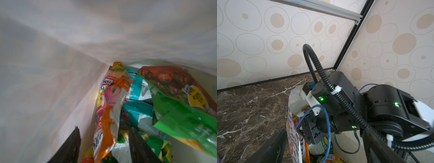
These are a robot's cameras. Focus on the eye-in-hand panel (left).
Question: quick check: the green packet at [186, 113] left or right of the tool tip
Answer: Confirmed: right.

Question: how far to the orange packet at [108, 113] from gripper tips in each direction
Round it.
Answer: It's 1 cm right, 0 cm up and 2 cm forward.

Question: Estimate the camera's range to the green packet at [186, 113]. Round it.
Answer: Looks like 9 cm.

